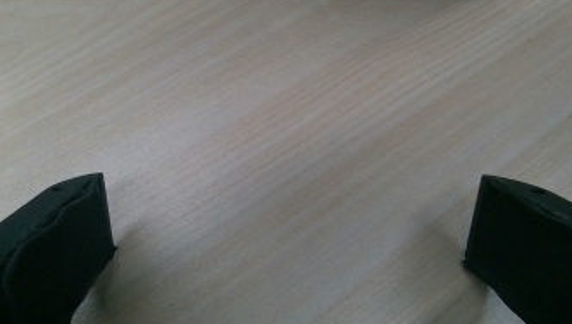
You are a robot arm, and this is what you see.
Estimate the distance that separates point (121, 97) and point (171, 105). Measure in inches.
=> 0.7 in.
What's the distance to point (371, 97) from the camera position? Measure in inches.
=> 5.0 in.
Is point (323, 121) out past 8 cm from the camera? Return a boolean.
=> True
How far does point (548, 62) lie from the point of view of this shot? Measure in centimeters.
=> 13.7 cm.
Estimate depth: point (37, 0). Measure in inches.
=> 5.4 in.
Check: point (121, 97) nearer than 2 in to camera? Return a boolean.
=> False
